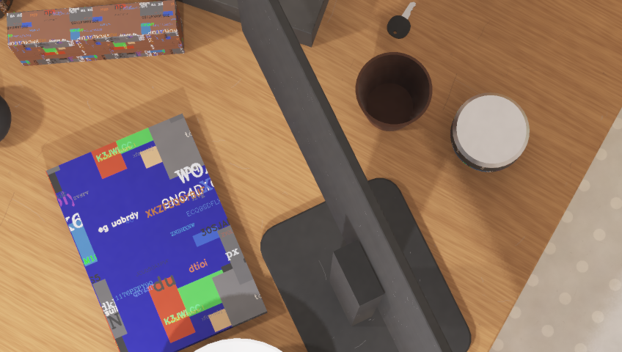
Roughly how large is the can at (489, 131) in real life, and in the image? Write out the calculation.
True size ≈ 8.7 cm
Edge pixels: (472, 167), (507, 97)
Size in pixels = √((507 − 472)² + (167 − 97)²) = 78 px
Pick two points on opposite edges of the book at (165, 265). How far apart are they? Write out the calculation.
True size ≈ 24.2 cm
Edge pixels: (113, 142), (198, 343)
Size in pixels = √((198 − 113)² + (343 − 142)²) = 218 px
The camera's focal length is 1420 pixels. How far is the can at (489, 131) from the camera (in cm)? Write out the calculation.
Distance = focal length × true size / size in pixels = 1420 × 8.7 / 78 = 158.4 cm
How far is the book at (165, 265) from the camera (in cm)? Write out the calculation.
Distance = focal length × true size / size in pixels = 1420 × 24.2 / 218 = 157.6 cm
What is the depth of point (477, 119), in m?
1.570
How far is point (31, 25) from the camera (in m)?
1.534
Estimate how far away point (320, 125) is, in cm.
117.7
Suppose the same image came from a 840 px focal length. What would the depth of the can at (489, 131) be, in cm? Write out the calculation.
Distance = focal length × true size / size in pixels = 840 × 8.7 / 78 = 93.7 cm
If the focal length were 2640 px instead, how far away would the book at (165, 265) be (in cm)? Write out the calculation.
Distance = focal length × true size / size in pixels = 2640 × 24.2 / 218 = 293.1 cm
